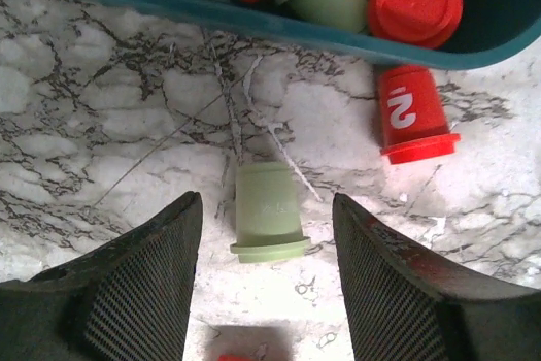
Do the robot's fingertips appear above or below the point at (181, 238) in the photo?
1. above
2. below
1.

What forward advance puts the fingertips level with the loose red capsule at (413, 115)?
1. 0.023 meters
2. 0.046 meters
2.

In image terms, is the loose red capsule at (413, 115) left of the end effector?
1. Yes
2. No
2.

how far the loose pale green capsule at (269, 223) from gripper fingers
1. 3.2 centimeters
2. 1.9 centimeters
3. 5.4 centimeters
2.

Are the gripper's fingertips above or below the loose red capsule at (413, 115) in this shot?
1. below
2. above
1.

